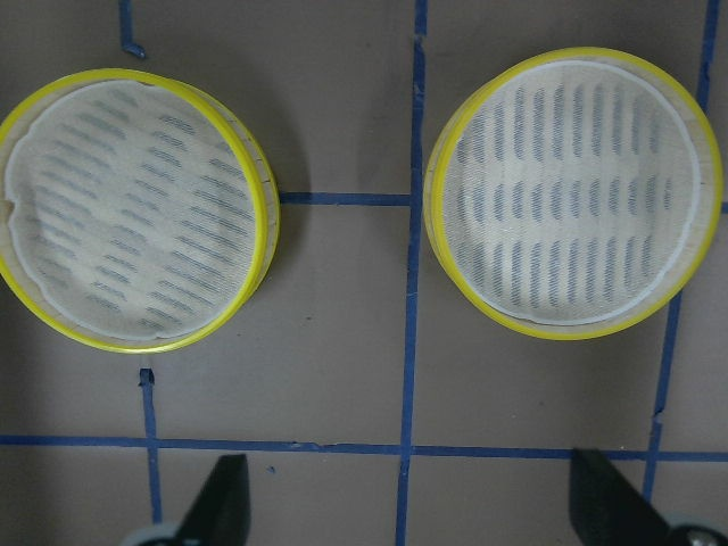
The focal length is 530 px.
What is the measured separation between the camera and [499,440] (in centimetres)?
50.4

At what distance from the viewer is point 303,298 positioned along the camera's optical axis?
0.479 meters

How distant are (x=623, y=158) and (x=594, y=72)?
7.5 centimetres

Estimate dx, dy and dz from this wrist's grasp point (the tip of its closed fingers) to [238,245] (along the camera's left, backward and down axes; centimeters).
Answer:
(12.1, -27.9, -8.0)

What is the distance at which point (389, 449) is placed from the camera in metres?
0.507

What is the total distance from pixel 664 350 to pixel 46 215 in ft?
1.815

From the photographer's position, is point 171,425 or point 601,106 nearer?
point 601,106

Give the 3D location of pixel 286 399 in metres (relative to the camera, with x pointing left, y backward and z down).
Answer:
(0.080, -0.499, 0.124)

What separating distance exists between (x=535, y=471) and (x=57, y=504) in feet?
1.561

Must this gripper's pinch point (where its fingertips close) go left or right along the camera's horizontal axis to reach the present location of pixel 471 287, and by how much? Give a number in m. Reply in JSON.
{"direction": "right", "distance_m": 0.072}

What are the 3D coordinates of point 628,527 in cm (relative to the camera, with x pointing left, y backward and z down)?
(-5.6, -11.4, 5.6)

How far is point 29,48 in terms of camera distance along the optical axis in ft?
1.437

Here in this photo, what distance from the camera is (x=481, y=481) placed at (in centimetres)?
51.2

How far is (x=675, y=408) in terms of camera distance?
1.627 ft

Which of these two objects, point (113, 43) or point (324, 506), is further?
point (324, 506)

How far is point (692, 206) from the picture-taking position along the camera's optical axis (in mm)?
429

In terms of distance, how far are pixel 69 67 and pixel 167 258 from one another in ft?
0.594

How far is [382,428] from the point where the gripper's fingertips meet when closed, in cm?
35.5

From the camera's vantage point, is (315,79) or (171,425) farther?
(171,425)

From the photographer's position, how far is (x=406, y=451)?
19.96 inches

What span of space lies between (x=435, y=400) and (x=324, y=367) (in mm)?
109

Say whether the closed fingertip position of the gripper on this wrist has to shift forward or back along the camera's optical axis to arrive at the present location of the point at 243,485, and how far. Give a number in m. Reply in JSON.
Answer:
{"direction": "back", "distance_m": 0.021}

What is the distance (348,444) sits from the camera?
1.662ft

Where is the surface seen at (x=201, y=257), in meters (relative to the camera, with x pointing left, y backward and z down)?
(0.142, -0.441, -0.010)

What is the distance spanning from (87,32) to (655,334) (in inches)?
22.20
